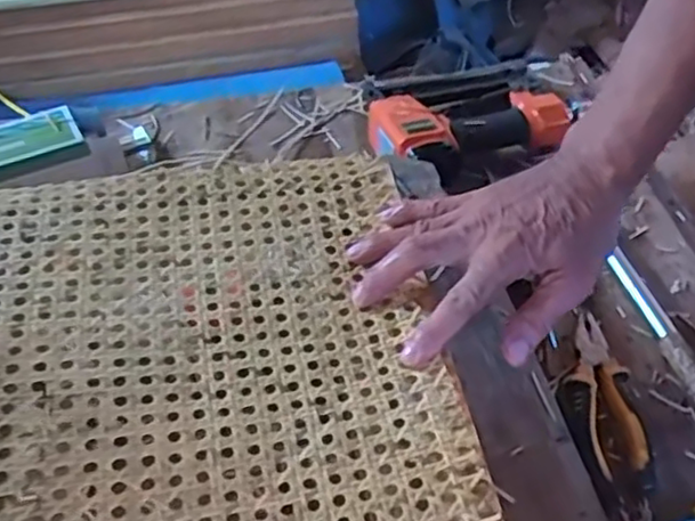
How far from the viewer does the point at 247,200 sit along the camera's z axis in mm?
549

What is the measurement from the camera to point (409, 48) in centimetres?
233.7

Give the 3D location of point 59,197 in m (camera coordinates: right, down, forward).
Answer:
(-0.196, -0.043, 0.528)

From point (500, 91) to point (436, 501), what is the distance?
550 millimetres

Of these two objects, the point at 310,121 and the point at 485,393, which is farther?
the point at 310,121

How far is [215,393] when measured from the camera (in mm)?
442

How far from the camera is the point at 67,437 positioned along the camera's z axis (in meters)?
0.407

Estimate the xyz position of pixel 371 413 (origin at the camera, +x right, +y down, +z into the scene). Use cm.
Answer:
(1.4, 9.0, 43.9)

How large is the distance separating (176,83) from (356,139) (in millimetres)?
1183

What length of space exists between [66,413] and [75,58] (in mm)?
1550

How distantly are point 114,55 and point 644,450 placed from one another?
161.4cm

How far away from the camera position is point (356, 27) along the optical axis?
2150 mm

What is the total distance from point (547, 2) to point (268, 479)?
2.524 meters

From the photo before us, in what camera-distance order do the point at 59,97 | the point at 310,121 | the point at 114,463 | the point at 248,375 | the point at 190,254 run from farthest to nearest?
the point at 59,97, the point at 310,121, the point at 190,254, the point at 248,375, the point at 114,463

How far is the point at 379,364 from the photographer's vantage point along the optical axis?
464 mm

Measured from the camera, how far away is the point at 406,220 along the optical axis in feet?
1.716

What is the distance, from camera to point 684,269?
0.666 meters

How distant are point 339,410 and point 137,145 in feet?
1.371

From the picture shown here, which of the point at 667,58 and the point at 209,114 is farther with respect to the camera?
the point at 209,114

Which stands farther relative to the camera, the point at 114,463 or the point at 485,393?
the point at 485,393

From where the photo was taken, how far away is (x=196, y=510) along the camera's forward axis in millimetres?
390

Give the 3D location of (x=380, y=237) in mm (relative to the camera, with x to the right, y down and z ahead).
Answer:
(23, -16, 520)

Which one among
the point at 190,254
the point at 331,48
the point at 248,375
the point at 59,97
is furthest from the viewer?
the point at 331,48
